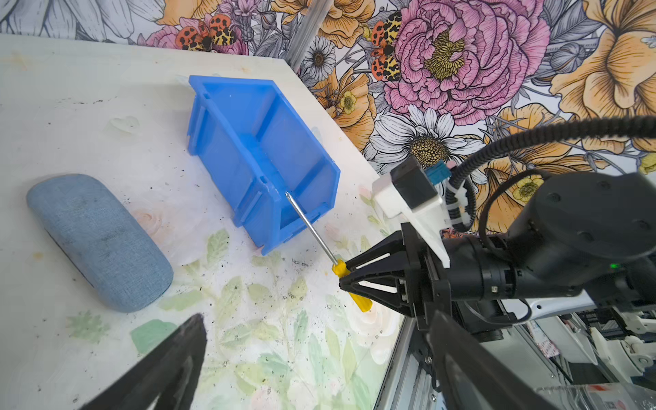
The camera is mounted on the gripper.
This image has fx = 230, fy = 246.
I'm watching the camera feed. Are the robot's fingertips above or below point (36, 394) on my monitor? The robot's fingertips appear above point (36, 394) in the camera image.
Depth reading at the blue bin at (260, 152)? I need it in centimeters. 47.4 cm, roughly.
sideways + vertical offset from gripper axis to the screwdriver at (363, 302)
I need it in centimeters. You'd move 5.1 cm to the right and 13.0 cm down.
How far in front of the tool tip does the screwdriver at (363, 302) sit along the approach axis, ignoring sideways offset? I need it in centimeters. Still 12.4 cm.
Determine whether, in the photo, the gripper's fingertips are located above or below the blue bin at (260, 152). In the photo, the gripper's fingertips are below the blue bin at (260, 152).
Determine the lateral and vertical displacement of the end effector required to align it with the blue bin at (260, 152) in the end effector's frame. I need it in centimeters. The in-plane displacement from the gripper axis to the blue bin at (260, 152) amounts to 11.8 cm to the left and 4.6 cm down.
